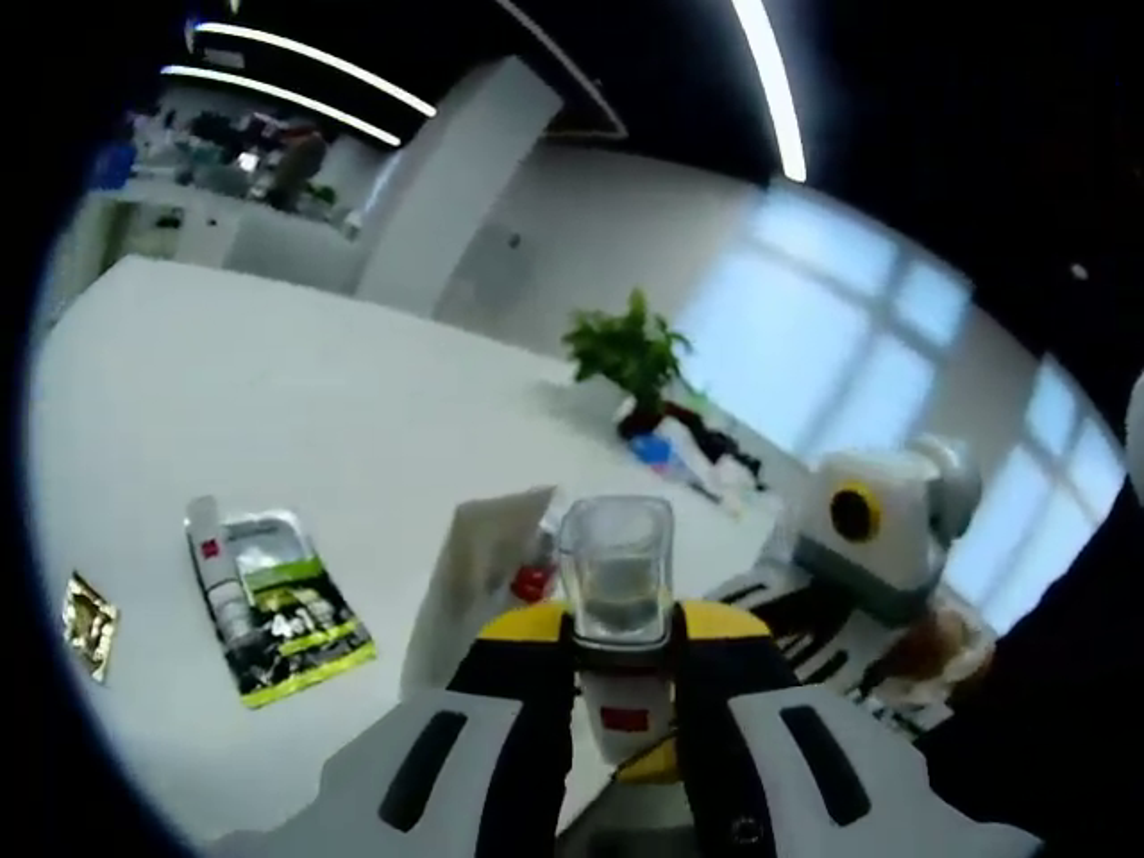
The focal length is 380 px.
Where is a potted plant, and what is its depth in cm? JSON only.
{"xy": [630, 349], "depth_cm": 100.3}
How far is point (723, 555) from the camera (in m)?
0.690
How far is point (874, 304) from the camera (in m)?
1.845
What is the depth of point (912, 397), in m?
1.756
